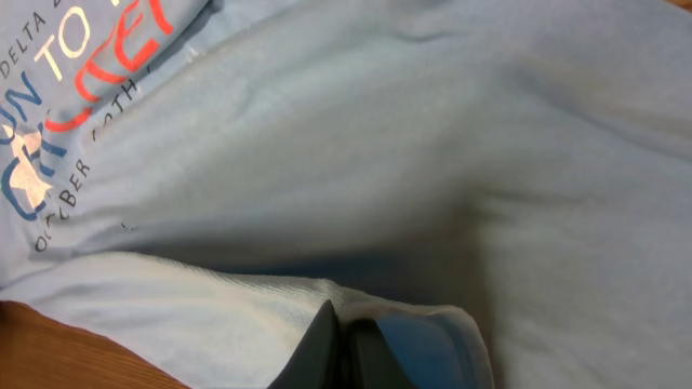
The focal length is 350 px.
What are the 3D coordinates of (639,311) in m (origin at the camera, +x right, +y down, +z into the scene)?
(0.140, 0.056, 0.164)

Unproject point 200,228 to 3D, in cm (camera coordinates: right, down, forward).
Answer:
(-10.3, 2.6, 25.3)

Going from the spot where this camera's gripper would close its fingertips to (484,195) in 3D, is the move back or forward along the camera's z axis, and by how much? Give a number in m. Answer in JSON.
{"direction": "forward", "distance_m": 0.088}

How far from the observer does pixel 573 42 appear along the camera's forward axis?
160 mm

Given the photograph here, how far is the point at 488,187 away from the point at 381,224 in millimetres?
62

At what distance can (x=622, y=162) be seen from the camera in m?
0.160

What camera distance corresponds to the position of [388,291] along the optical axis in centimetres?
20.8

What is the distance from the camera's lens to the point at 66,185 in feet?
0.984

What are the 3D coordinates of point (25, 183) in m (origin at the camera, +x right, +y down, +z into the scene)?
(-0.291, -0.009, 0.319)

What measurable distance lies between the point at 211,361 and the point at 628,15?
319mm

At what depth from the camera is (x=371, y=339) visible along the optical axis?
69 millimetres

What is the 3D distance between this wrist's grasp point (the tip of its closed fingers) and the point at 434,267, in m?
0.115

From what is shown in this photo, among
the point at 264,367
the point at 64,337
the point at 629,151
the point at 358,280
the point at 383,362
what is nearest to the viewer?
the point at 383,362

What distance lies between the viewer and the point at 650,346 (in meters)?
0.165

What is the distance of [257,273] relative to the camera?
24.2 cm

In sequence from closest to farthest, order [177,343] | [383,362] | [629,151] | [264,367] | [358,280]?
1. [383,362]
2. [629,151]
3. [358,280]
4. [264,367]
5. [177,343]

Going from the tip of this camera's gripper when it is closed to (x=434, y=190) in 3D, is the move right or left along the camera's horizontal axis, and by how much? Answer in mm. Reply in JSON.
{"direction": "right", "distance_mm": 50}

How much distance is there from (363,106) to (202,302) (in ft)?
0.578

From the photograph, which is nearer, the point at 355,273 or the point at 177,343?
the point at 355,273

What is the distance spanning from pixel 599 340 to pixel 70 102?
0.396 m

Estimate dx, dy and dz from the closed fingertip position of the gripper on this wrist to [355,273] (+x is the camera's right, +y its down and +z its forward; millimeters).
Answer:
(8, 15, 120)

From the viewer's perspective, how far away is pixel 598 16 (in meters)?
0.156

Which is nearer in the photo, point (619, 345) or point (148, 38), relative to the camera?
point (619, 345)

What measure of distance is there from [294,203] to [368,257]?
5.7 centimetres

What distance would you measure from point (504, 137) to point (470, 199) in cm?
3.5

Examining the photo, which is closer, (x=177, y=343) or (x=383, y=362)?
(x=383, y=362)

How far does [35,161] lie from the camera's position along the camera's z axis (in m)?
0.309
